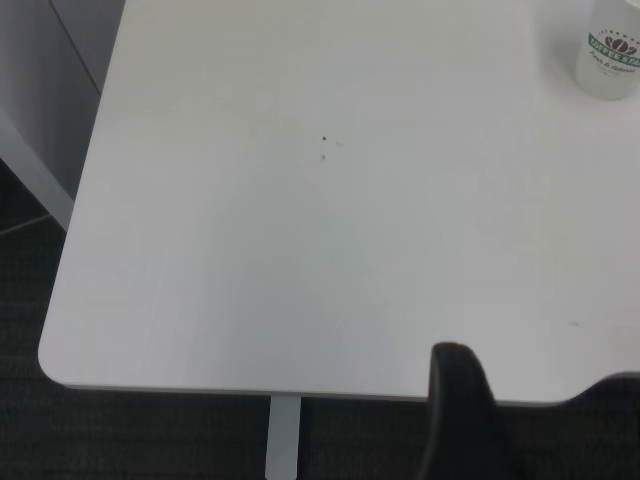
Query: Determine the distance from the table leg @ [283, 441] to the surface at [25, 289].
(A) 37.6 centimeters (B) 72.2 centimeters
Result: (B) 72.2 centimeters
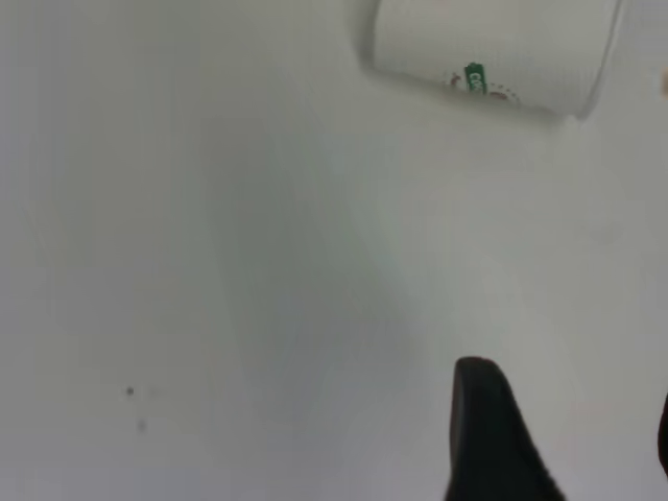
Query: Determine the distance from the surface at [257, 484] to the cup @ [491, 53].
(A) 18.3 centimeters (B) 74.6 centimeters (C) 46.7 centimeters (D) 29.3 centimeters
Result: (D) 29.3 centimeters
